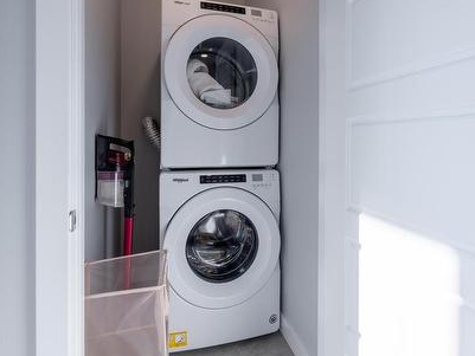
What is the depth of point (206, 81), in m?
1.784
